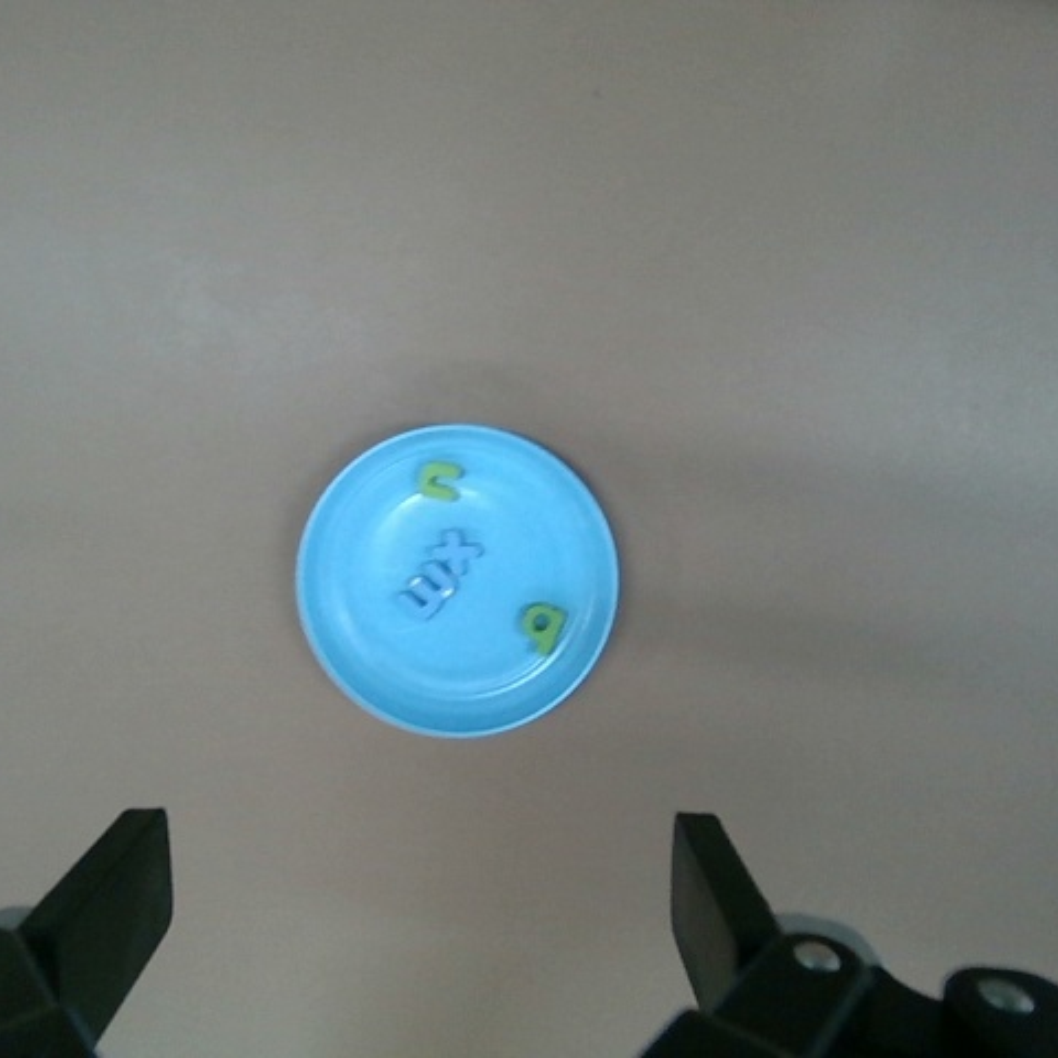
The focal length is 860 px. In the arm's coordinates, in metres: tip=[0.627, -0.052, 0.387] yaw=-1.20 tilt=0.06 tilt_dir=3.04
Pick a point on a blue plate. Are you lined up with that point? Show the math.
Blue plate: at (459, 563)
Spot straight below the gripper: (473, 553)
Gap right in the picture ≈ -0.010 m
Gap up in the picture ≈ -0.006 m
Picture right, in the arm's axes = (cos(yaw), sin(yaw)) = (cos(-1.20), sin(-1.20)) = (0.362, -0.932)
Picture up, in the arm's axes = (-sin(yaw), cos(yaw)) = (0.932, 0.362)
Move = gap right × picture right + gap up × picture up = -0.010 × (0.362, -0.932) + (-0.006) × (0.932, 0.362) = (-0.009, 0.007) m
Goal = tip + move = (0.627, -0.052) + (-0.009, 0.007) = (0.618, -0.045) m
Distance to move = √((-0.009)² + 0.007²) = 0.011 m
Lined up (within 0.02 m)? 0.011 < 0.02, so yes
